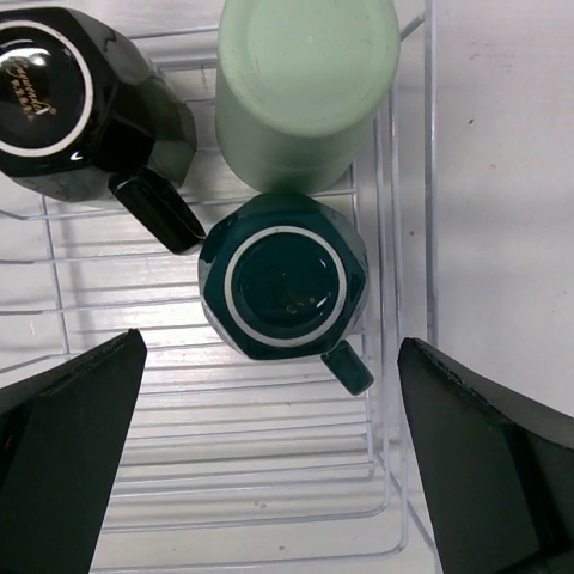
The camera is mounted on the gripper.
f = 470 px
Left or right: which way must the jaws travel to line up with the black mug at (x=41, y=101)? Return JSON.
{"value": "left"}

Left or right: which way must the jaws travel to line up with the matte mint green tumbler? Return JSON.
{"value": "right"}

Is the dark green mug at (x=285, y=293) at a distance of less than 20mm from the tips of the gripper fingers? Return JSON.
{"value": false}

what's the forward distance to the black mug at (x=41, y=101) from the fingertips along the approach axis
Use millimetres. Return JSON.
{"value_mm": 79}

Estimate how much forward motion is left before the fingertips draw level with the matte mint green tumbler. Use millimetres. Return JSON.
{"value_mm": 72}

